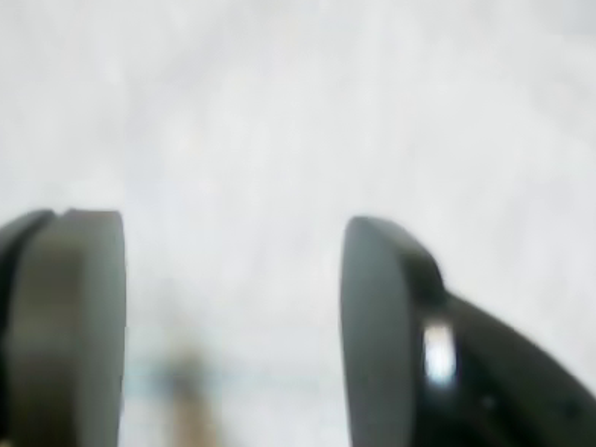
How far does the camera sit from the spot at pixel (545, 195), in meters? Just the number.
0.266

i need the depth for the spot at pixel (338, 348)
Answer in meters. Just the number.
0.244

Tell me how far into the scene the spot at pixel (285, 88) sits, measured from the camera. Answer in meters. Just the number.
0.277

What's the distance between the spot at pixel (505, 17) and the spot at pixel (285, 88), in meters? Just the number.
0.077

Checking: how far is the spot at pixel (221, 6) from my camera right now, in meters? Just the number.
0.288

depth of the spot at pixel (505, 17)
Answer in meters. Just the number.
0.291

